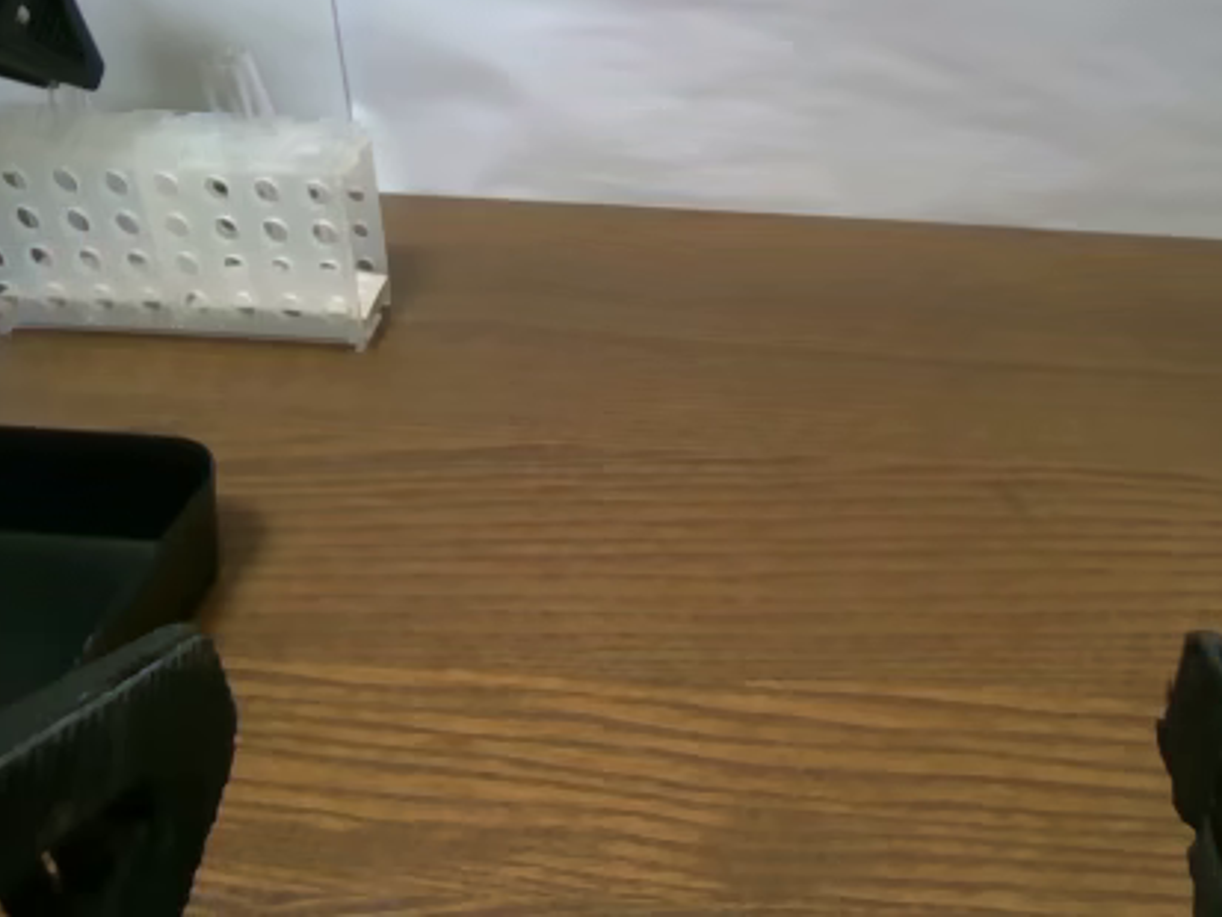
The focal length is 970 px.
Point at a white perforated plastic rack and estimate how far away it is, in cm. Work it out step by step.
Position in the image: (149, 220)
Edges: (154, 328), (165, 112)
Span in the image = sqrt((165 - 154)**2 + (328 - 112)**2) = 216 px
True span ~ 10.0 cm
Depth = focal length * true span / span in the image = 970 * 10.0 / 216 = 44.9 cm
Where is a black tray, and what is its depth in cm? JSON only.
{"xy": [19, 548], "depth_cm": 33.8}
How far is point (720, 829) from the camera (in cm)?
26.7
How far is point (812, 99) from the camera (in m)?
0.58
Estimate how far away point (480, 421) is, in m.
0.42
